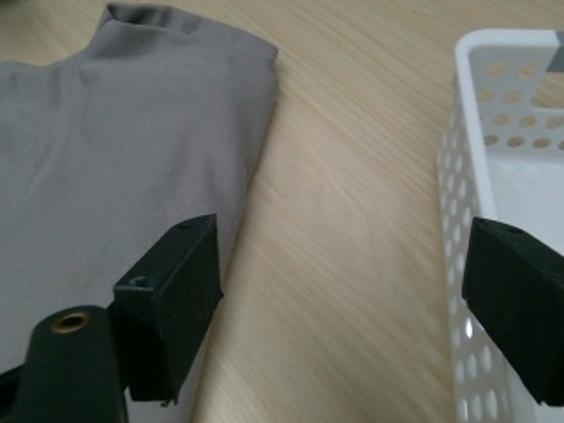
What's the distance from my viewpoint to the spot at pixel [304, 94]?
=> 26.3 centimetres
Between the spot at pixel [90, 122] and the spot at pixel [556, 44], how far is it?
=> 24.0 centimetres
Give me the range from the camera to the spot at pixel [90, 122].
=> 22.3 centimetres
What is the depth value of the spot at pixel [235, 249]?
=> 20.8 centimetres
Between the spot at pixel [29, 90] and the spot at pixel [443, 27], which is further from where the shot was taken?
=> the spot at pixel [443, 27]
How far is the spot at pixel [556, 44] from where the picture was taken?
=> 16.3 centimetres
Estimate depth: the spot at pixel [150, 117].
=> 21.7 centimetres
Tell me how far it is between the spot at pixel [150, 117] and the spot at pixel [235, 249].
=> 8.8 centimetres
